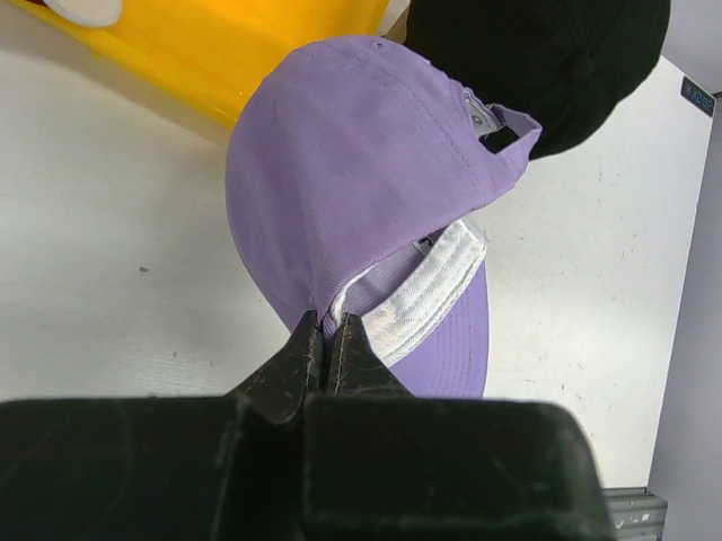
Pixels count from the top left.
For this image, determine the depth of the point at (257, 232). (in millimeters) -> Around 163 millimeters.
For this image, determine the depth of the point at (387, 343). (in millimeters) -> Around 229 millimeters.
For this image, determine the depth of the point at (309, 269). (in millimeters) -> Around 139 millimeters.
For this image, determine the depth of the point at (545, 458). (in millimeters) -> Around 31 millimeters.
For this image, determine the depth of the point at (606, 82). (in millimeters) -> Around 295 millimeters.
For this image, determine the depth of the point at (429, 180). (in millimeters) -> Around 151 millimeters.
